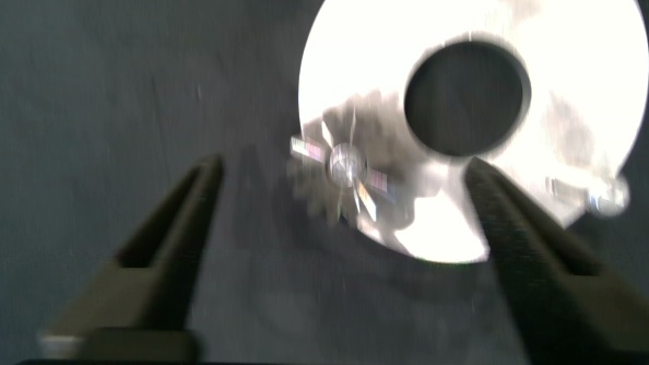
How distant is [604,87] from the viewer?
0.14 metres

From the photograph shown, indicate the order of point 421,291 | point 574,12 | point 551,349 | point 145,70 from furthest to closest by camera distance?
point 421,291
point 145,70
point 574,12
point 551,349

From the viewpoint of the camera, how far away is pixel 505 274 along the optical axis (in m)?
0.10

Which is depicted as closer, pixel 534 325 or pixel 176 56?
pixel 534 325

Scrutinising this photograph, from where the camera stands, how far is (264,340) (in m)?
0.18

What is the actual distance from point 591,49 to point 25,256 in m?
0.27

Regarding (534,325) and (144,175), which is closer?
(534,325)

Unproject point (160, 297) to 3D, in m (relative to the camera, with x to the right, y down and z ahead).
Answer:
(-0.034, 0.024, 0.072)

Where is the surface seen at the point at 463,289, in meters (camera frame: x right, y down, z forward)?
(0.067, 0.051, 0.173)

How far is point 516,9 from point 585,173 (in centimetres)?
7.2

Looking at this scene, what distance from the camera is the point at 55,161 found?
0.17 metres

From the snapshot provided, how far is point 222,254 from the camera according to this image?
174 mm

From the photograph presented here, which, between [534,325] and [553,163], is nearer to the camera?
[534,325]

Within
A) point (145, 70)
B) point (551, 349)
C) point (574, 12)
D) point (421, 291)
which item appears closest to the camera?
point (551, 349)

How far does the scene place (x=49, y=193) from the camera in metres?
0.17

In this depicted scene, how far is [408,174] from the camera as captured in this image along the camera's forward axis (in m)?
0.15

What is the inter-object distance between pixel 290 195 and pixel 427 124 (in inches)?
2.70

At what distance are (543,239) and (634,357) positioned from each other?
0.03m

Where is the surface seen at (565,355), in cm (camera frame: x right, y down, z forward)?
(5.0, 3.6, 7.6)

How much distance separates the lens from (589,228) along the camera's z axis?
0.16 m

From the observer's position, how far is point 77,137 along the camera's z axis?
0.530 feet

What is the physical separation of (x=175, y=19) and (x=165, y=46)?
0.040ft

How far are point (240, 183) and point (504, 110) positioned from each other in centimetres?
11.9
